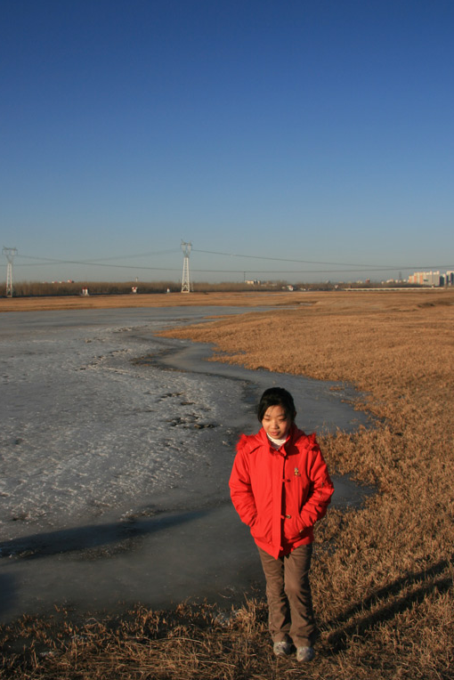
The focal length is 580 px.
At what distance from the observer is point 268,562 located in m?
3.54

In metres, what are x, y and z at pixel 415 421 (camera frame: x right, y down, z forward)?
(3.23, 1.41, 10.03)

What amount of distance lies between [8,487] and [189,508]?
2.39 metres

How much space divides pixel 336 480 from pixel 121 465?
2929 mm

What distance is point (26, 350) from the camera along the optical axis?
918 inches

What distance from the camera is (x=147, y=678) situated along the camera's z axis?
322cm

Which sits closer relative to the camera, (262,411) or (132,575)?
(262,411)

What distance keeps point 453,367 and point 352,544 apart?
40.4ft

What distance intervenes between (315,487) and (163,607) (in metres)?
1.74

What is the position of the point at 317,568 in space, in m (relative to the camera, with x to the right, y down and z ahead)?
(0.74, 1.86, 4.63)

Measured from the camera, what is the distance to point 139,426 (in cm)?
1016

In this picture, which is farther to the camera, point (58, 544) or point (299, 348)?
point (299, 348)

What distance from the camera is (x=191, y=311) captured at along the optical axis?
53.5 m

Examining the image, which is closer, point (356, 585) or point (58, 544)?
point (356, 585)

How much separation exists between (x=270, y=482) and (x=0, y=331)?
3262 cm

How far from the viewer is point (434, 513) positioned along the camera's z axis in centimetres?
578

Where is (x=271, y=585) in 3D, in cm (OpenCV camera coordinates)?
(28, 154, 353)

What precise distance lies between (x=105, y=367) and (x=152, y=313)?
33024 millimetres

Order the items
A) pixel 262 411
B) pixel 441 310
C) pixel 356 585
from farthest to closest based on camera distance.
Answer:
pixel 441 310 > pixel 356 585 > pixel 262 411

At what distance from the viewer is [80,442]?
9112 millimetres

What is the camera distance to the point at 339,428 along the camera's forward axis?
32.4 ft

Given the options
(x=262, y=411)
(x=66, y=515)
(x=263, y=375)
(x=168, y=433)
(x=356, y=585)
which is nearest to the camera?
(x=262, y=411)

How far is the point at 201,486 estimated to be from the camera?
7.14m
